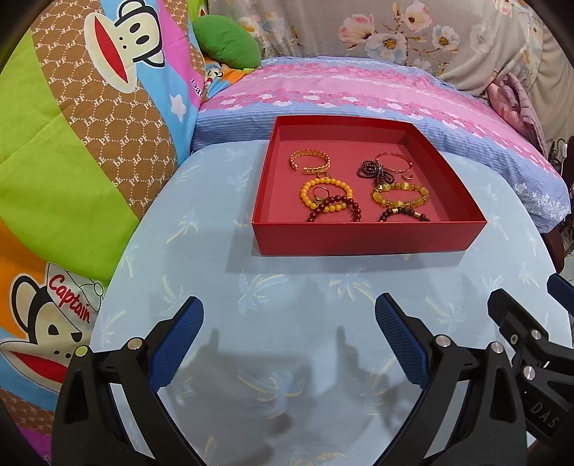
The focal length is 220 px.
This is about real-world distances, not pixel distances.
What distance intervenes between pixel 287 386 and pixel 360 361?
60 millimetres

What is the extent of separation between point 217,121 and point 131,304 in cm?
37.7

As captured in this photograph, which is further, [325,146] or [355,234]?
[325,146]

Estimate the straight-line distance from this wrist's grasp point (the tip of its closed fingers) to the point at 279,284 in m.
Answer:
0.067

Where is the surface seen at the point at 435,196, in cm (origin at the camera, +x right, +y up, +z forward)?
(20.6, 5.0, 25.4)

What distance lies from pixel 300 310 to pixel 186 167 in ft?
1.000

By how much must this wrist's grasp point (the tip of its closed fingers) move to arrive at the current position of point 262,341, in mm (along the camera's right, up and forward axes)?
(-20, -54, 33)

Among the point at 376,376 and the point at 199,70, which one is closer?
the point at 376,376

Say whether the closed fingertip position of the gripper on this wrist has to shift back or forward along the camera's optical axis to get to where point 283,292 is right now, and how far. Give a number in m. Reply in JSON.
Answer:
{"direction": "forward", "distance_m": 0.060}

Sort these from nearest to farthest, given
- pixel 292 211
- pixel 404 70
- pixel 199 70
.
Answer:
pixel 292 211 < pixel 199 70 < pixel 404 70

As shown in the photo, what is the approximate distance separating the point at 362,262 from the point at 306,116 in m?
0.253

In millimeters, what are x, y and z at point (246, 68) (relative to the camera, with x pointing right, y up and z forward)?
(-155, 623, 657)

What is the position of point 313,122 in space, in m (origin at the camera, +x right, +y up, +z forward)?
(0.043, 0.183, 0.330)

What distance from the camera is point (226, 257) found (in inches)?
8.57

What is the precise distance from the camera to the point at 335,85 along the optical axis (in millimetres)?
501

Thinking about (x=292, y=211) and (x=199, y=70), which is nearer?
(x=292, y=211)

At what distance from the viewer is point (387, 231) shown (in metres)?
0.175

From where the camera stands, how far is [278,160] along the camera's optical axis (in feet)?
1.050

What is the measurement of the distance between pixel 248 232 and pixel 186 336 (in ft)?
0.514

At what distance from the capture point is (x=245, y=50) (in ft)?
2.060

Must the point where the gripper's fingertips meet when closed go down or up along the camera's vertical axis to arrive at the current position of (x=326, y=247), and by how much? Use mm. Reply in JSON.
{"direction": "up", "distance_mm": 22}

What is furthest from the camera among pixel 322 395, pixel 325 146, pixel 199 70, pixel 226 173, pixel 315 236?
pixel 199 70

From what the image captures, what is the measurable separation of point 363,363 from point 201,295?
155mm

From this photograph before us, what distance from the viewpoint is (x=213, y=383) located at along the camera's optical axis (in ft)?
0.460

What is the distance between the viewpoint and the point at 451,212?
22.4cm

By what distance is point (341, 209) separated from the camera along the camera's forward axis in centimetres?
24.7

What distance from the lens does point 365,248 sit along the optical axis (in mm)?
198
